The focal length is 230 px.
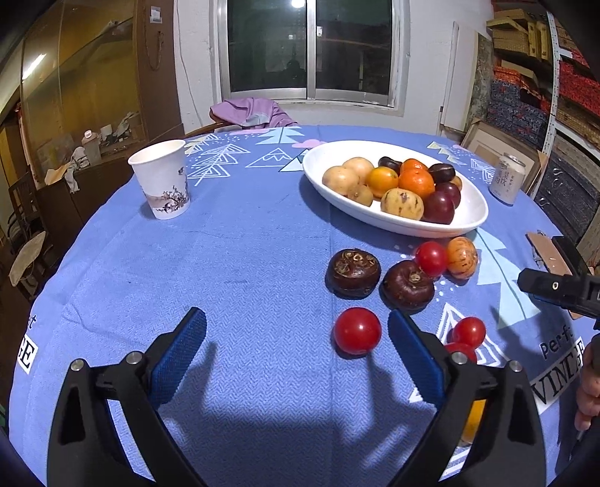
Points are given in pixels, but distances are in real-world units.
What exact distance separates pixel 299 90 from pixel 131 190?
1297 mm

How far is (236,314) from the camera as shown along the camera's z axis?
15.9cm

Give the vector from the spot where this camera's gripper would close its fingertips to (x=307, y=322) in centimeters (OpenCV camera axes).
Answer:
(0.8, 1.8, 2.5)

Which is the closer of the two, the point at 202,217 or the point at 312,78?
the point at 202,217

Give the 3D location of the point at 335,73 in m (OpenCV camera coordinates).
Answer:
(0.241, -1.078, 1.126)

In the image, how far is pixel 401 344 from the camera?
92 millimetres

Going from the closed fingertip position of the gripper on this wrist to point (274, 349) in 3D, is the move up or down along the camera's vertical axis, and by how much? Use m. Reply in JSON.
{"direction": "down", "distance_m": 0.032}

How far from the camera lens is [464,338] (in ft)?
0.388

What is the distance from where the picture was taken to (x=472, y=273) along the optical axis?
16.2 centimetres

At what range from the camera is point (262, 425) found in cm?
10.1

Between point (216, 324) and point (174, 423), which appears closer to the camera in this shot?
point (174, 423)

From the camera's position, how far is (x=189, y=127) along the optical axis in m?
1.194

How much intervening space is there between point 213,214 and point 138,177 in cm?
10.3

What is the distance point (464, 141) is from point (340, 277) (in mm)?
1661

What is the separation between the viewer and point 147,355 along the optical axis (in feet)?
0.210

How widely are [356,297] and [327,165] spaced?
0.215 m

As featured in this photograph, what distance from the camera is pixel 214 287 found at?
177mm

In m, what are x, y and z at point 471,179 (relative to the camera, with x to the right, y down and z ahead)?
(0.365, -0.141, 0.364)

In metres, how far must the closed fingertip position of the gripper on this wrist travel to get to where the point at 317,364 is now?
0.042

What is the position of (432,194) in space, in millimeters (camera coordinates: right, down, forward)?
(143, -56, 208)

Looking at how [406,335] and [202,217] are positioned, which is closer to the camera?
[406,335]

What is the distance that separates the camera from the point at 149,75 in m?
0.699

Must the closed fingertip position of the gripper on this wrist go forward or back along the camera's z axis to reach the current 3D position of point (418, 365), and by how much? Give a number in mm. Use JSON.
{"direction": "back", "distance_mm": 58}

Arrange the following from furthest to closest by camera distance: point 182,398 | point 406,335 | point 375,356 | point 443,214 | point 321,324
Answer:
1. point 443,214
2. point 321,324
3. point 375,356
4. point 182,398
5. point 406,335

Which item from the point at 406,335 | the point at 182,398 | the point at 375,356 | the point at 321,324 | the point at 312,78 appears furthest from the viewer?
the point at 312,78

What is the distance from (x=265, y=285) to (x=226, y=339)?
5.4 centimetres

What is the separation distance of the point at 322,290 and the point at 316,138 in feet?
1.294
